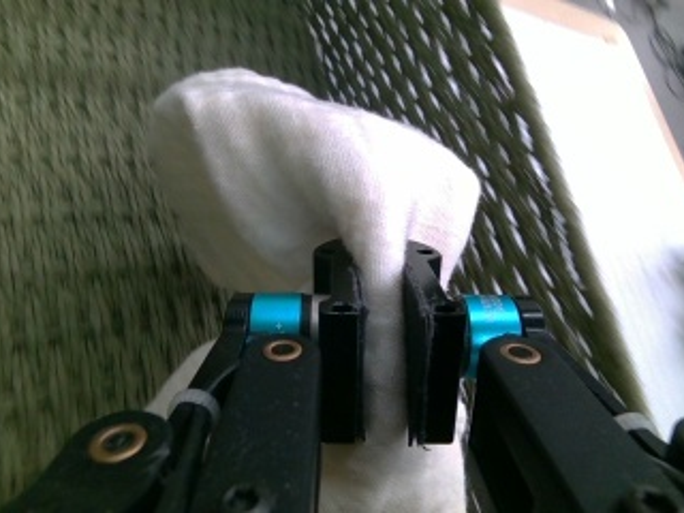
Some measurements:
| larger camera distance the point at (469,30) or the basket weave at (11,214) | the point at (469,30) |
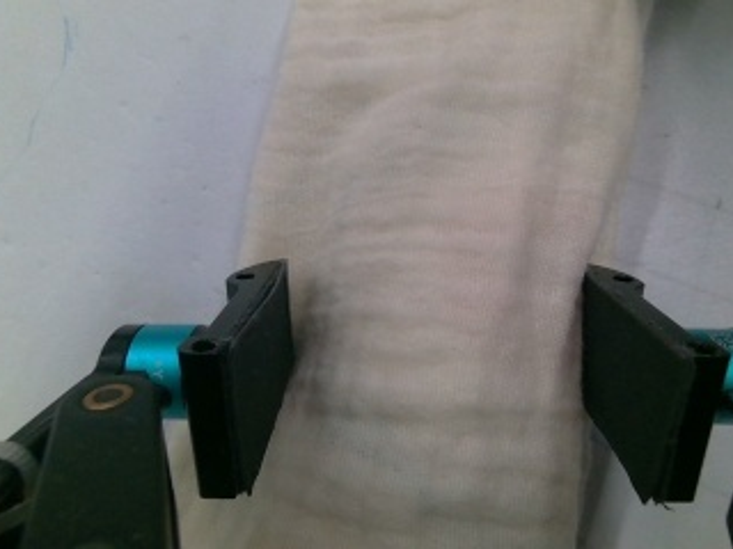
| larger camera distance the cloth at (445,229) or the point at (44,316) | the point at (44,316) |
